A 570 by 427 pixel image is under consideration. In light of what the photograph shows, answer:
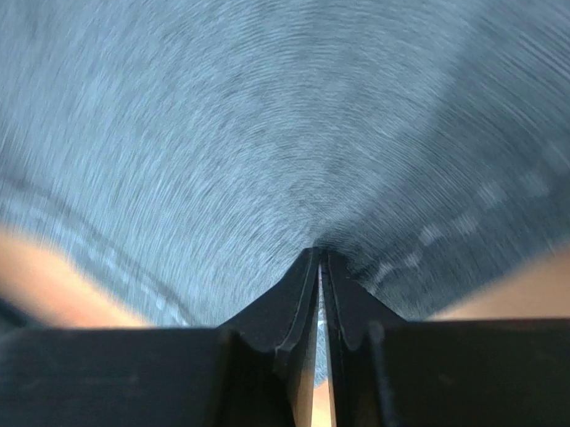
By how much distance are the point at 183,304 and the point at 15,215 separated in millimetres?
128

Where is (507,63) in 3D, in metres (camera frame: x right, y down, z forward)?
(0.054, -0.037, 0.091)

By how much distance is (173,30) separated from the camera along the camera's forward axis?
0.135 meters

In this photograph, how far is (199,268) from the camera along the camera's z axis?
198 mm

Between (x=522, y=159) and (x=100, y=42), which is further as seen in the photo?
(x=100, y=42)

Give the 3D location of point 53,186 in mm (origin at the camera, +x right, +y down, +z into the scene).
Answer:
(-121, -14, 222)

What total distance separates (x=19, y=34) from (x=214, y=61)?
9.5cm

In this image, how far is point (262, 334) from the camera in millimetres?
74

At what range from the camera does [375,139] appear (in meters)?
0.121

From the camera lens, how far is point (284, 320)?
0.082 meters

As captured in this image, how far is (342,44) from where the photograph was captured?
0.363 ft

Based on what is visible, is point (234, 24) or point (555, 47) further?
point (234, 24)

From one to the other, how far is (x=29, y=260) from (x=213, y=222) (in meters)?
0.184

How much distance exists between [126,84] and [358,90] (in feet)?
0.305

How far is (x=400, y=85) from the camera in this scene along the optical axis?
0.357ft

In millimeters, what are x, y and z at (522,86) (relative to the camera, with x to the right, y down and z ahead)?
(59, -31, 92)

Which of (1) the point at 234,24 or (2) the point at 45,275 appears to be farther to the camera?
(2) the point at 45,275

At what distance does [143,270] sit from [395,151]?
15.7 cm

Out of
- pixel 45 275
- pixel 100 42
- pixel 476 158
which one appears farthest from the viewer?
pixel 45 275

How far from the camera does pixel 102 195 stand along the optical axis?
0.204 meters

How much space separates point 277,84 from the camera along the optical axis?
12.8cm

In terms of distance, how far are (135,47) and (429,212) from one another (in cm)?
11.7

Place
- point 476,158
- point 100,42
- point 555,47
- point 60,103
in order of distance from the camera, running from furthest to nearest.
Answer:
point 60,103 > point 100,42 > point 476,158 > point 555,47
